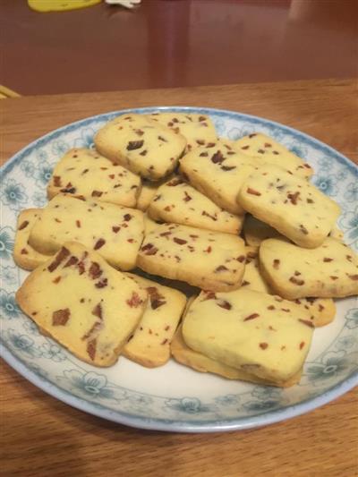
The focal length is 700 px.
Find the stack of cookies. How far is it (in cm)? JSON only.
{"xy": [191, 242], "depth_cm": 34.6}
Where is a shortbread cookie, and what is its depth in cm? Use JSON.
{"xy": [83, 303], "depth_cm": 31.9}
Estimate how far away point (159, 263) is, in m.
0.333
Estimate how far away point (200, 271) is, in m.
0.331
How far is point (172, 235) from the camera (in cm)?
34.9
